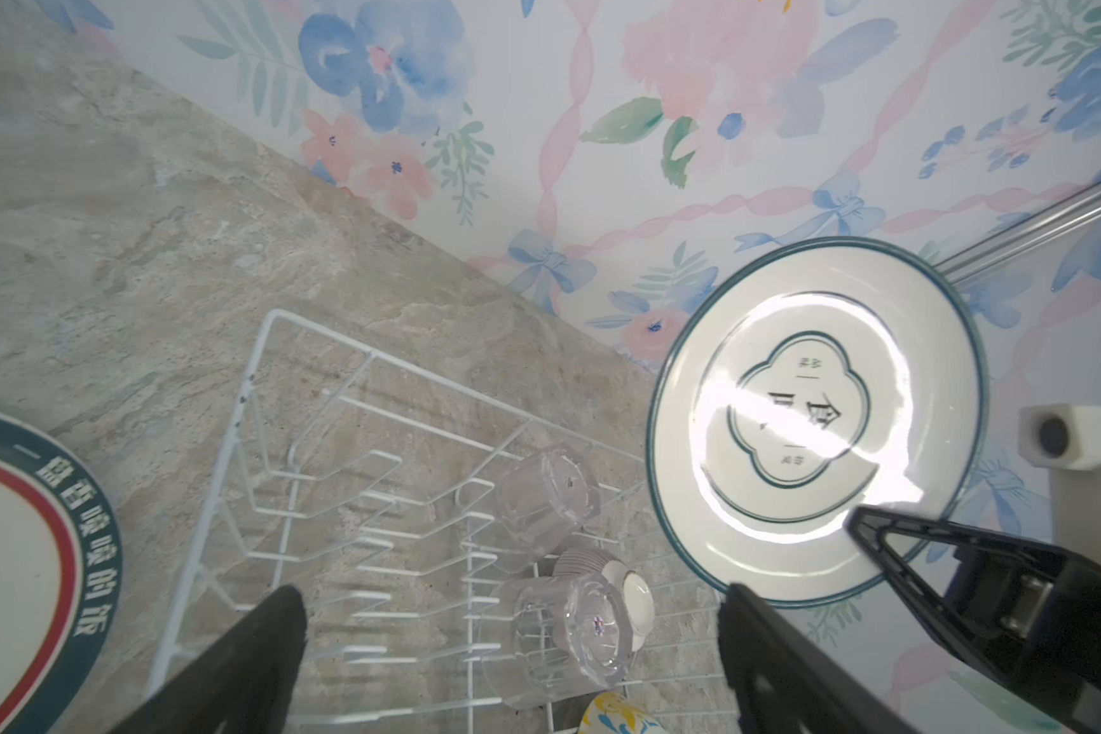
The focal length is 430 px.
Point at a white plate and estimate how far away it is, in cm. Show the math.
Position in the image: (817, 409)
Endpoints: (678, 552), (949, 286)
Span in the image = √((949 − 678)² + (552 − 286)²) = 380 px
True span ≈ 18.0 cm
Depth = focal length × true span ÷ span in the image = 430 × 18.0 ÷ 380 = 20.4 cm
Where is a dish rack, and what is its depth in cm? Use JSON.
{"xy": [363, 457], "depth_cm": 35.3}
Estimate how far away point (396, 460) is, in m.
0.38
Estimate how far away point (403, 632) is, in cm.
31.9
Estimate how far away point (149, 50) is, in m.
0.37
